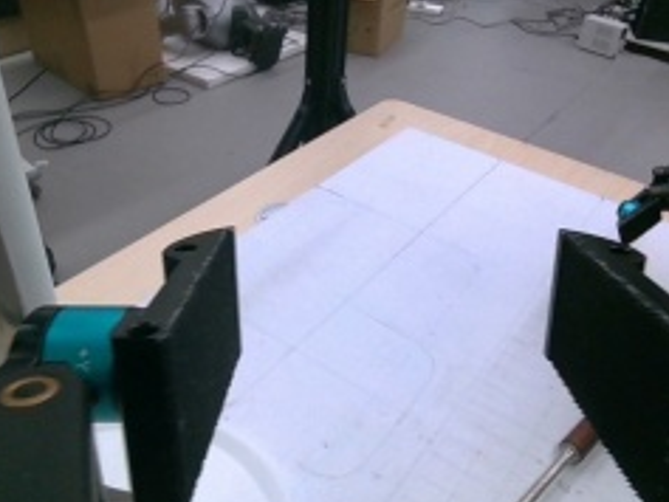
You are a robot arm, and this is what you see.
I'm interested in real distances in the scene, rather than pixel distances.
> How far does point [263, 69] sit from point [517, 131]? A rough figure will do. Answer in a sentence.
They're about 1.1 m apart.
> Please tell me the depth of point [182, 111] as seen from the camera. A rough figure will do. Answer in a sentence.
I'd estimate 2.2 m.
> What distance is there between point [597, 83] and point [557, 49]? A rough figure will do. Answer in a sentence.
The distance is about 0.4 m.
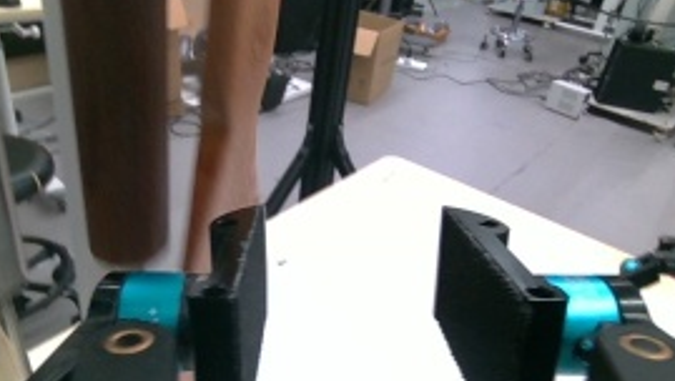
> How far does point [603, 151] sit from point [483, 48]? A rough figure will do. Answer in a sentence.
They're about 1.7 m apart.
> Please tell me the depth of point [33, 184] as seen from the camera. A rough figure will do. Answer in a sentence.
I'd estimate 1.1 m.
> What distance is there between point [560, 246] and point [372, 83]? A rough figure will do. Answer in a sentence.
The distance is about 2.2 m.
